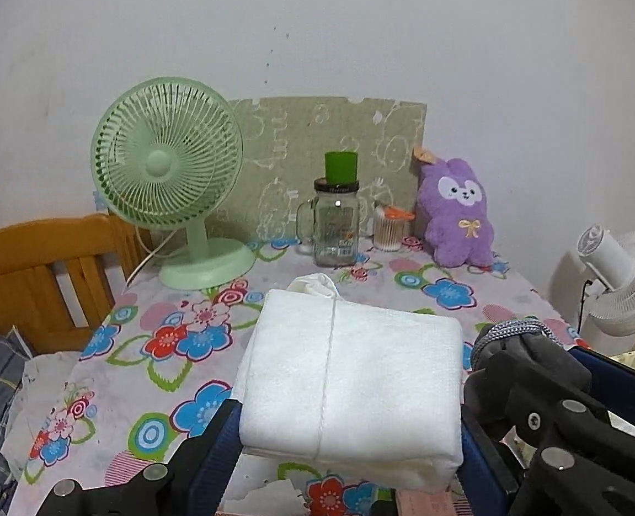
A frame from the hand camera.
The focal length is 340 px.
Question: What depth does the camera see the point at (513, 293) at?
Answer: ~49.7 cm

Question: Depth reading at the point at (340, 347)?
Answer: ~11.6 cm

Question: Now determine: the point at (138, 355) or the point at (188, 458), which is farther from the camera?
Answer: the point at (138, 355)

Question: Depth reading at the point at (176, 379)?
Answer: ~34.0 cm

Question: If I drew a straight line from the point at (188, 458) to the point at (138, 355), how long would it be?
Answer: ~36.5 cm

